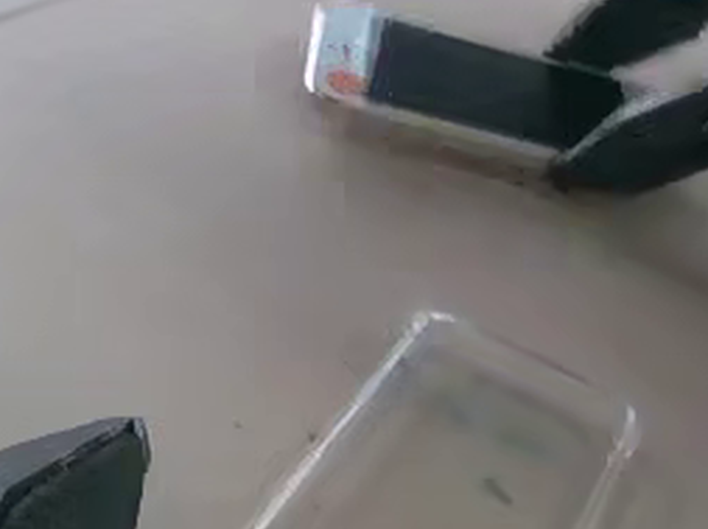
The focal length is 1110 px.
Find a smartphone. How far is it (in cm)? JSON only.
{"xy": [485, 99], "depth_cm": 33.9}
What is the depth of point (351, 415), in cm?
23.7
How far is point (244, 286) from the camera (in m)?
0.260
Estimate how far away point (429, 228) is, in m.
0.303
